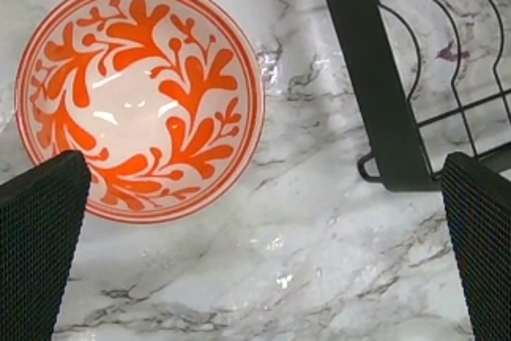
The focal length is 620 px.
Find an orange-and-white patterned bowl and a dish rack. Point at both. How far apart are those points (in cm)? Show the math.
Orange-and-white patterned bowl: at (138, 73), depth ≈ 32.9 cm
Dish rack: at (492, 33), depth ≈ 44.1 cm
Difference in the image plane ≈ 22.8 cm
Depth difference = 44.1 − 32.9 = 11.2 cm
Total distance = √(difference in the image plane² + depth difference²) = √(22.8² + 11.2²) = 25.4 cm
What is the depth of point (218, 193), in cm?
29.0
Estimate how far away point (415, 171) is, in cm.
32.5
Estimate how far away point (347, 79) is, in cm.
39.2
